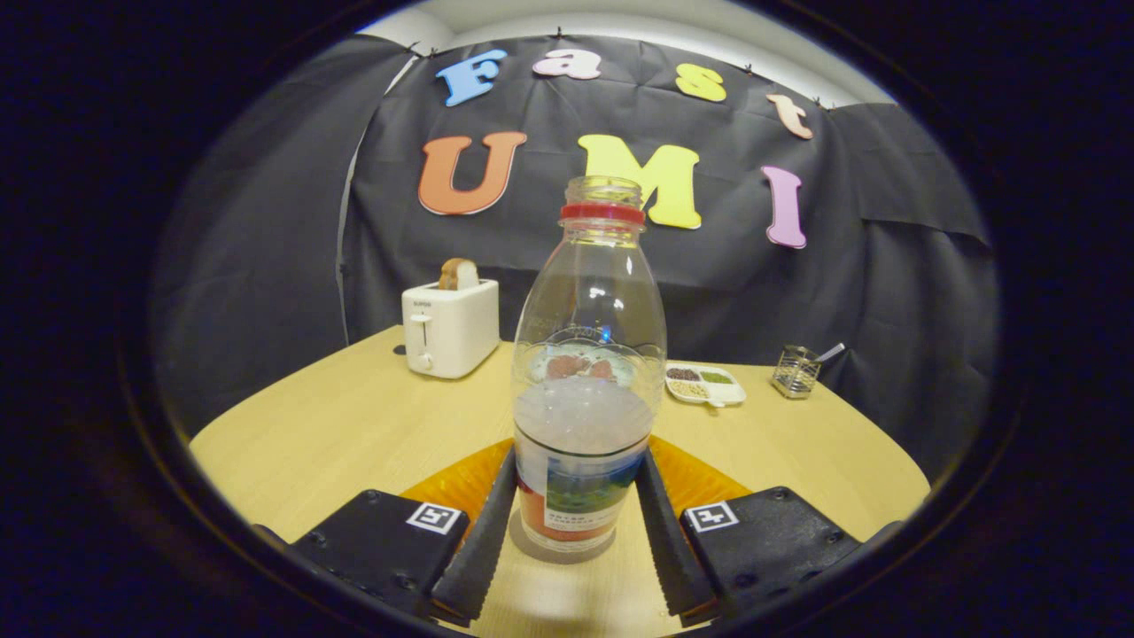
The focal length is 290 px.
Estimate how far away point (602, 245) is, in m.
0.092
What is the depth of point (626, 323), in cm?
9.0
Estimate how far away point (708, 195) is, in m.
0.669
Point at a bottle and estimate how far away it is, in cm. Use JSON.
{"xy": [588, 361], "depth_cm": 8.9}
